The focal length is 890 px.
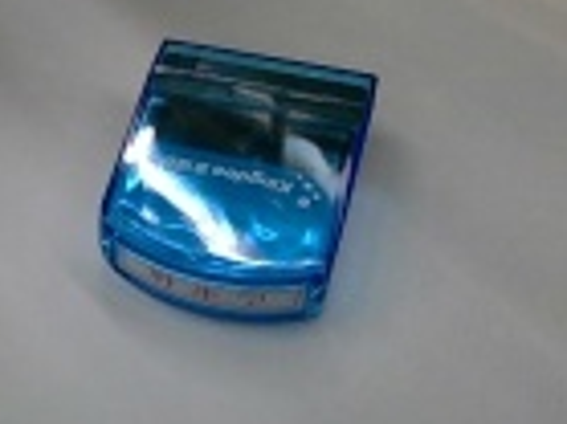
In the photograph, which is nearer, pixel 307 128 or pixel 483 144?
pixel 307 128

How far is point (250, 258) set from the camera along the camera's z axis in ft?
0.575

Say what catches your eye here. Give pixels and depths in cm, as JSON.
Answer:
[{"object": "box", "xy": [234, 181], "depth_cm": 18.2}]

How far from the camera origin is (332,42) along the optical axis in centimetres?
24.1

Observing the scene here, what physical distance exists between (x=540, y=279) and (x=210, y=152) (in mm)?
72

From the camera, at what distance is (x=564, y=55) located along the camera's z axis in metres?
0.244

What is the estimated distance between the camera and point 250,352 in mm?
181

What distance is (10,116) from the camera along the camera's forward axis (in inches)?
8.50

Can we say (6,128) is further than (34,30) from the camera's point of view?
No

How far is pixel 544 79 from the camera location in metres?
0.237

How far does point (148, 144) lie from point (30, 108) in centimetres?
4.9

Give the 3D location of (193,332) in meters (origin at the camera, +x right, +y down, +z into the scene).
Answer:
(-0.019, 0.024, 0.182)

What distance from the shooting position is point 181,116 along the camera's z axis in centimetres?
19.0

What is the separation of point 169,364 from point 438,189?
7.5 centimetres

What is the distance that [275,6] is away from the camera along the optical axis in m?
0.249

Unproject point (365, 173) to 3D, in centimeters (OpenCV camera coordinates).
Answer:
(1.7, -0.9, 21.3)

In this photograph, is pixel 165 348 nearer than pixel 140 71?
Yes
